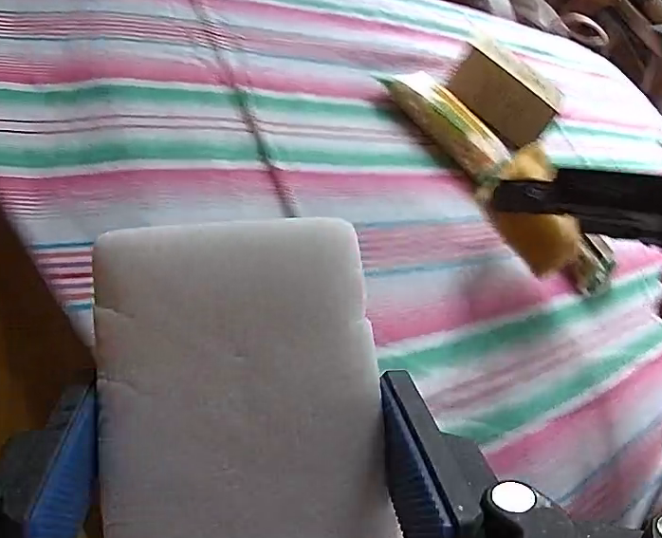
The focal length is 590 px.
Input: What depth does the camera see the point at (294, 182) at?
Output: around 31.9cm
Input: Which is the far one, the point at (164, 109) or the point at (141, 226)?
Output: the point at (164, 109)
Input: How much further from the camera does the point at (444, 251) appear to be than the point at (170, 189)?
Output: around 7.4cm
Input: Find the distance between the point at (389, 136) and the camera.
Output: around 39.4cm
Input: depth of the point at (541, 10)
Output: around 116.0cm
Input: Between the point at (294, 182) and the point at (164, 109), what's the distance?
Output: around 8.3cm
